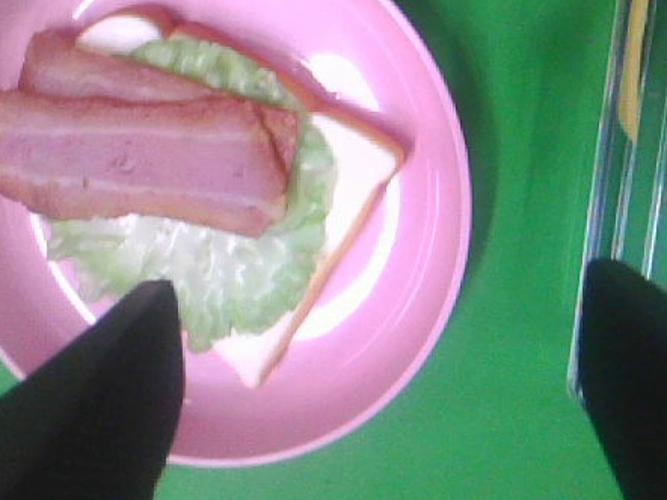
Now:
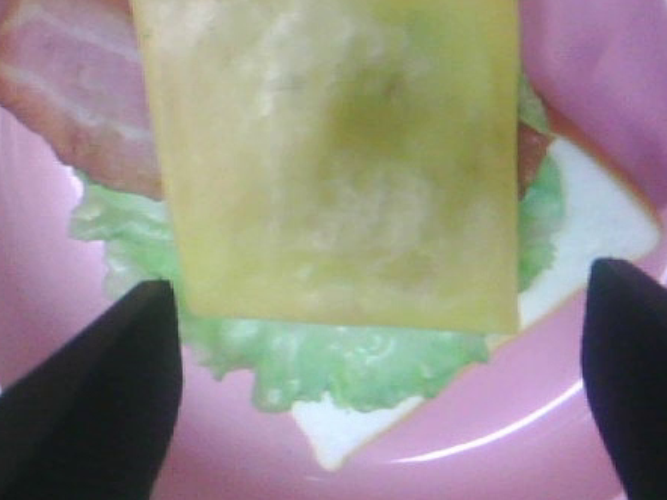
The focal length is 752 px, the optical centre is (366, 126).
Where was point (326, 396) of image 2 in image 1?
[233, 330]
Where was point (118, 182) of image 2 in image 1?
[63, 214]
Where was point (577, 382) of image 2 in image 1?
[397, 280]
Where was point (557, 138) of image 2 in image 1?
[313, 115]
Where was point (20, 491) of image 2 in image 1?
on the gripper
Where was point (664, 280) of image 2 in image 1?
[425, 193]
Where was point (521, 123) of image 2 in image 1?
[279, 109]
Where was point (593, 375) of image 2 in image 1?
on the gripper
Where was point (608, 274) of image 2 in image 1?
on the gripper
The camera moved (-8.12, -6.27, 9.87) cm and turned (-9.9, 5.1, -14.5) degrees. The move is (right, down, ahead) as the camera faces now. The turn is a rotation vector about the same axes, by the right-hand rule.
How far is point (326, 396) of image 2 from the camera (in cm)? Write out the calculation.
In image 1: (233, 330)
Lens distortion: small
Corrected for the turn = (233, 330) rotated by (9.9, -5.1, 14.5) degrees = (137, 152)
Shift in y = 152 - 396 = -244 px
Pixels from centre = 152 - 126 = 26 px
Depth = (focal length · move down - pixels from centre · move ahead) / shift = (752 · (-6.27) - 26 · 9.87) / (-244) = (-4715.04 - 256.62) / (-244) = -4971.66 / (-244) = 20.4 cm
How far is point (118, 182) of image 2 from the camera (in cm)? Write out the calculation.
In image 1: (63, 214)
Lens distortion: small
Corrected for the turn = (63, 214) rotated by (9.9, -5.1, 14.5) degrees = (-15, -5)
Shift in y = -5 - 182 = -187 px
Pixels from centre = -5 - 126 = -131 px
Depth = (focal length · move down - pixels from centre · move ahead) / shift = (752 · (-6.27) - (-131) · 9.87) / (-187) = (-4715.04 - (-1292.97)) / (-187) = -3422.07 / (-187) = 18.3 cm
